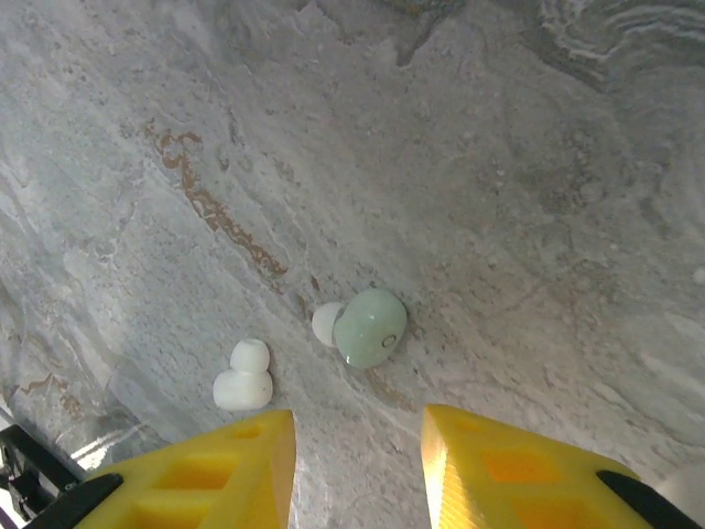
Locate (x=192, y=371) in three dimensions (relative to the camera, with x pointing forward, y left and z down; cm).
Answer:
(16.9, 6.4, 4.2)

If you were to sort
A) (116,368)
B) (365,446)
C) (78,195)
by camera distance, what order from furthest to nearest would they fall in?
(116,368), (78,195), (365,446)

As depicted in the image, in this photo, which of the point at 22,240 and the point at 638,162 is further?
the point at 22,240

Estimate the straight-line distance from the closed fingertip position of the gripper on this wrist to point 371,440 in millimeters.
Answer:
42

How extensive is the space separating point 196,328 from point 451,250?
10.4 cm

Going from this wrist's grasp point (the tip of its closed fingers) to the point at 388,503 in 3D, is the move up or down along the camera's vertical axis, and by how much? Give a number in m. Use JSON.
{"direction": "down", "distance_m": 0.039}

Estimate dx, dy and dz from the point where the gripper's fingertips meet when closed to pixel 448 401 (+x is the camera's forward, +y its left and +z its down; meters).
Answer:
(0.020, -0.024, 0.001)

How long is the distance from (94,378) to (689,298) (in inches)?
9.50

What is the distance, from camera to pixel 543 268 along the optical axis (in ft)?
0.302

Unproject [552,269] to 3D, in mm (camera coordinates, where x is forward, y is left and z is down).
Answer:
(91, -42, 1)

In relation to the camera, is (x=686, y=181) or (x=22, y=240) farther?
(x=22, y=240)

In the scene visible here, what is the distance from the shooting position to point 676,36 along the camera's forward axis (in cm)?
7.1

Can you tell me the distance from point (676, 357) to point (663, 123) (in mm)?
45

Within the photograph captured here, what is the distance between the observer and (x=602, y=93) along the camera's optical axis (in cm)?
7.9

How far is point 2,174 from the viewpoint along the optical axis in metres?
0.207

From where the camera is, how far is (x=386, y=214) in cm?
10.8

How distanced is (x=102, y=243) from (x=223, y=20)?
108 millimetres

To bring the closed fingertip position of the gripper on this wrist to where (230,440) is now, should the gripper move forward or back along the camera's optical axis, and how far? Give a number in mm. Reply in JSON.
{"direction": "back", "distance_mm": 19}

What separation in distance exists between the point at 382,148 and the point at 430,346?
0.169 feet

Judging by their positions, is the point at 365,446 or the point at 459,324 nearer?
the point at 459,324

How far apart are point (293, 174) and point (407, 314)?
0.161 ft

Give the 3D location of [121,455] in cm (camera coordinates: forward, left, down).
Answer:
(22.2, 12.1, 9.9)

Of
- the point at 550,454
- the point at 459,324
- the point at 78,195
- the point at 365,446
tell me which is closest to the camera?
the point at 550,454

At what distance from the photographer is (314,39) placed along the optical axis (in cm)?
10.5

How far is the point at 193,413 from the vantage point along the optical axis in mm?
177

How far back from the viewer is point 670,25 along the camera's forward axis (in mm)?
72

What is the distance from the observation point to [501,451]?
71 millimetres
